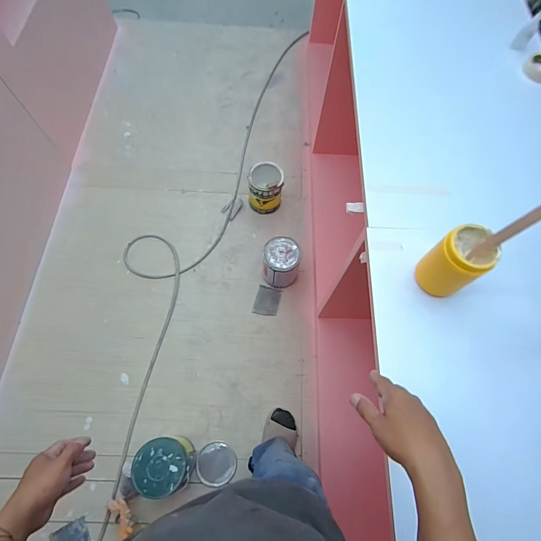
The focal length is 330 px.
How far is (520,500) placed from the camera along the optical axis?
0.753 m

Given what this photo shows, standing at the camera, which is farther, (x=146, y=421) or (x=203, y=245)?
(x=203, y=245)

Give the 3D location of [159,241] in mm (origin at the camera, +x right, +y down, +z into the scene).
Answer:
(-525, -135, 1578)

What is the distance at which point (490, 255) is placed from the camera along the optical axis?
55.8cm

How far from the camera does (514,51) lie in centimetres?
96.5

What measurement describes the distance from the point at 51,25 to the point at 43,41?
0.365ft

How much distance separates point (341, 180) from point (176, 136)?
3.131ft

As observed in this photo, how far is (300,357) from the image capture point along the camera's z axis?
1375 millimetres

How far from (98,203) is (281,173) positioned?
91.5 cm

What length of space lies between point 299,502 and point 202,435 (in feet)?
2.769

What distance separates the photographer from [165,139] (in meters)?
1.851

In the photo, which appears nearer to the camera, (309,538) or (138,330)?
(309,538)

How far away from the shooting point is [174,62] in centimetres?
205.3

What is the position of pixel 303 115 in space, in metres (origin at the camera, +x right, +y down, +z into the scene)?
(0.188, -0.876, 1.885)

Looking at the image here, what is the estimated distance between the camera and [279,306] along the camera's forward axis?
147.6 cm

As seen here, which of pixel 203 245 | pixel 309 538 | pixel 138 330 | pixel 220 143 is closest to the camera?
pixel 309 538

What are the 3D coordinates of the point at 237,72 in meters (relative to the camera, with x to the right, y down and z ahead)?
(-0.195, -1.193, 2.022)

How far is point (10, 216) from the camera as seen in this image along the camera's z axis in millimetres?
1378

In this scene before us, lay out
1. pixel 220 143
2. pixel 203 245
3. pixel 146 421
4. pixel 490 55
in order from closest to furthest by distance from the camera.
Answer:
pixel 490 55
pixel 146 421
pixel 203 245
pixel 220 143

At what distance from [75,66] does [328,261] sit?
5.530ft

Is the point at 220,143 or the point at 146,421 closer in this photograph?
the point at 146,421

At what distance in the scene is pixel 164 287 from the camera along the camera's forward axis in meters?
1.495

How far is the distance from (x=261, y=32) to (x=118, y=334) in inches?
83.60
